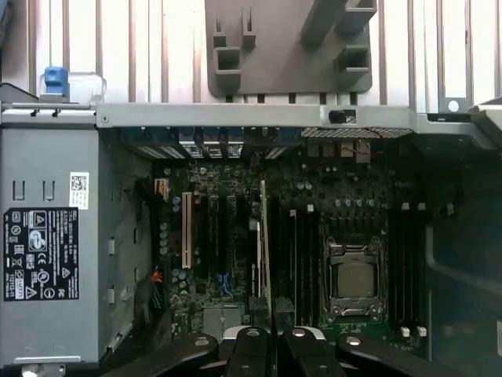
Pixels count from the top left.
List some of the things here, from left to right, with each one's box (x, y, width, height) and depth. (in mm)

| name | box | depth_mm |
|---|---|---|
| blue plastic latch | [45, 67, 24, 30] | 218 |
| computer motherboard | [152, 142, 275, 212] | 370 |

